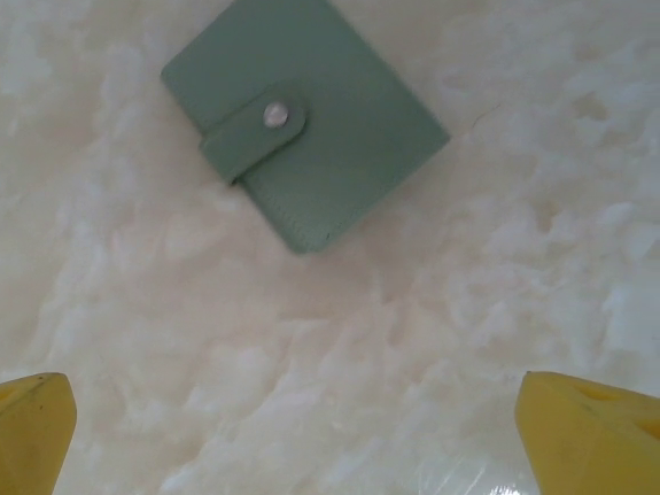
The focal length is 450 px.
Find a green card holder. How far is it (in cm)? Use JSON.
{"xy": [307, 122], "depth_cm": 18.2}
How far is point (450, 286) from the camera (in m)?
0.184
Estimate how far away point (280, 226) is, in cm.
18.6
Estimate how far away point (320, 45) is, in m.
0.185
